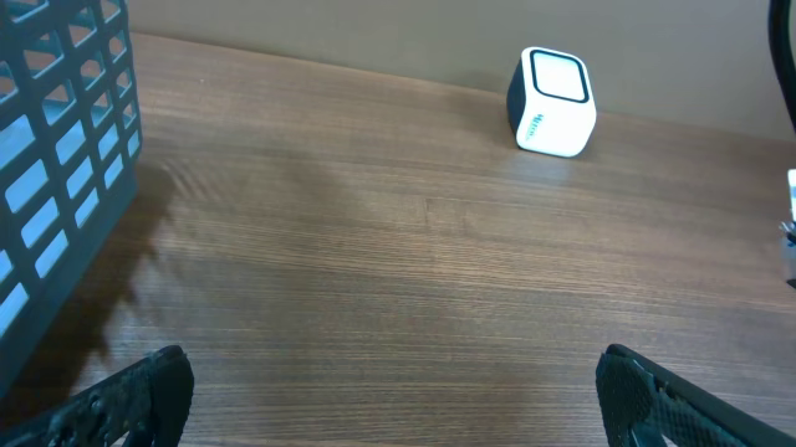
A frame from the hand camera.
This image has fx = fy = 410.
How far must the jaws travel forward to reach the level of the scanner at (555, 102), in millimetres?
411 mm

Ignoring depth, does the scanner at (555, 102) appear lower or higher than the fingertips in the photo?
higher

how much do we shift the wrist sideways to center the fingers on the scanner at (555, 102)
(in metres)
right: 0.181 m

